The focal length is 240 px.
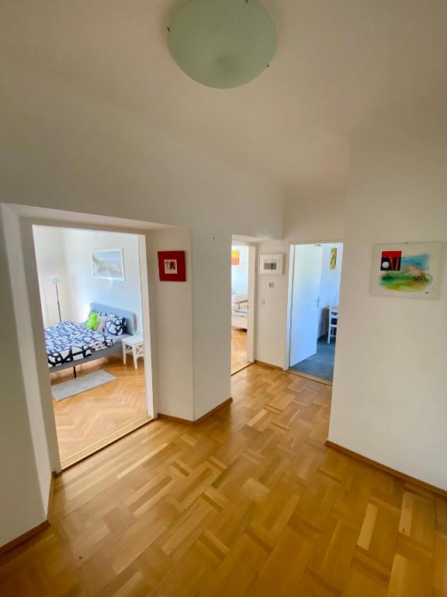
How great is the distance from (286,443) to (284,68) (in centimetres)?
297

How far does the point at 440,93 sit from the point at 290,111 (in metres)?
0.95

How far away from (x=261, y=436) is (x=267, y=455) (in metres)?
0.25

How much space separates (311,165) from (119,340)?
3959 millimetres

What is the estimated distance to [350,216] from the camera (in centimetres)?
211

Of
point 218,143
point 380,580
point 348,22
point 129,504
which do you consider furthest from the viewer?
point 218,143

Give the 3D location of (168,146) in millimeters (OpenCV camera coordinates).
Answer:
(-469, -1300, 2090)

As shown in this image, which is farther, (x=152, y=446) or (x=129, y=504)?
(x=152, y=446)

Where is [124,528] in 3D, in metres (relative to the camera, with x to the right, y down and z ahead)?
(-0.68, 1.57, 1.67)

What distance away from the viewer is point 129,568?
4.77 feet

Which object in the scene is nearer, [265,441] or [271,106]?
[271,106]

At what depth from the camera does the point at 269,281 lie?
3943 millimetres

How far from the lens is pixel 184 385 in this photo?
8.75ft

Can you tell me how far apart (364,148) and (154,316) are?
249 centimetres

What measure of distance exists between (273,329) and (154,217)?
267 cm

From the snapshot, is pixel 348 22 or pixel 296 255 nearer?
pixel 348 22

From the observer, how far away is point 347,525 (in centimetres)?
170

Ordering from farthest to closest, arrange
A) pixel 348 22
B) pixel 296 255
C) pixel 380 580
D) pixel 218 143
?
pixel 296 255 → pixel 218 143 → pixel 380 580 → pixel 348 22

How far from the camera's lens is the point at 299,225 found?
11.5ft

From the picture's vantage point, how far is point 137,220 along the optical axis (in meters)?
1.98

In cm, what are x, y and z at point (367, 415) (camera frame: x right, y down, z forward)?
(130, 105, 220)

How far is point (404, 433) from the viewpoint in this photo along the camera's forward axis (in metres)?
2.03

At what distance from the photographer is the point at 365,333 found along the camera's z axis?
2125 mm
